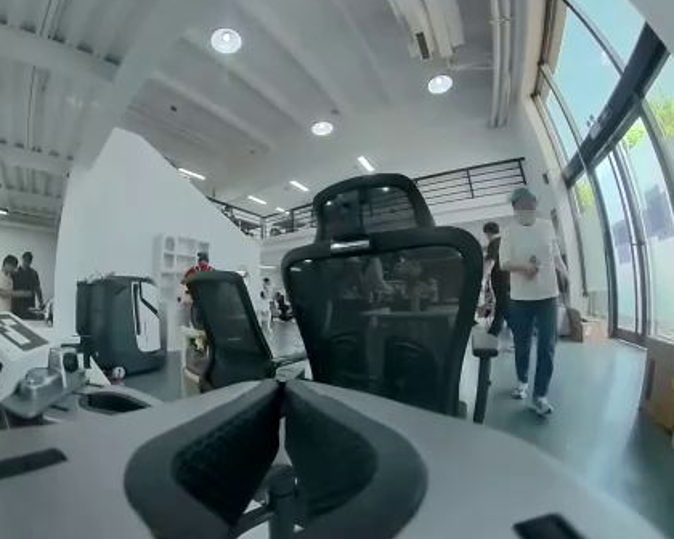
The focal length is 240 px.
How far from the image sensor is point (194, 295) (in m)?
0.987

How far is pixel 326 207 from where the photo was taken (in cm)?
65.4

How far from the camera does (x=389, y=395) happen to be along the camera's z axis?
0.624 m

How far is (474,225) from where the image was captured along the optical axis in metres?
5.137

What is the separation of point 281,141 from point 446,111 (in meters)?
4.380

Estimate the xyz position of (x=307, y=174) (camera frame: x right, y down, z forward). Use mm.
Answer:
(-755, -2637, 6365)

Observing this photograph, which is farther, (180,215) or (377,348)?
(180,215)

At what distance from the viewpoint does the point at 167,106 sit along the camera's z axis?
3.891 meters

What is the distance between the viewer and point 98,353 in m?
1.621

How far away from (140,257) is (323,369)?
3.461 meters

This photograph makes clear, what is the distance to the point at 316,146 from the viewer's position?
20.079ft

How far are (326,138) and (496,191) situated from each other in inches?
168.43

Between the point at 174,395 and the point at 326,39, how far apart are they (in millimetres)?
5970

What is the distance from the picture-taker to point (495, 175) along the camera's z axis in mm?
4788

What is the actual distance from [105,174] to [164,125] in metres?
3.404

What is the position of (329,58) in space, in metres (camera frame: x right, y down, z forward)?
(0.055, -4.320, 4.048)

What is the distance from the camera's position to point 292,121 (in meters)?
5.505

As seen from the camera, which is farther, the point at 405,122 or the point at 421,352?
the point at 405,122

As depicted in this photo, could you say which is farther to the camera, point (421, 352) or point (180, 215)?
point (180, 215)

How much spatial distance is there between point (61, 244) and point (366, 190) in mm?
3135

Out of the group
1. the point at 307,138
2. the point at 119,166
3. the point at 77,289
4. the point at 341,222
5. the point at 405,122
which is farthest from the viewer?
the point at 307,138

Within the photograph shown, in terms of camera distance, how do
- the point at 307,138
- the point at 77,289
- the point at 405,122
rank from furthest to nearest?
the point at 307,138, the point at 405,122, the point at 77,289

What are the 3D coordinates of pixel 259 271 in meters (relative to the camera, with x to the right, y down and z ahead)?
(-1.887, 0.069, 5.692)
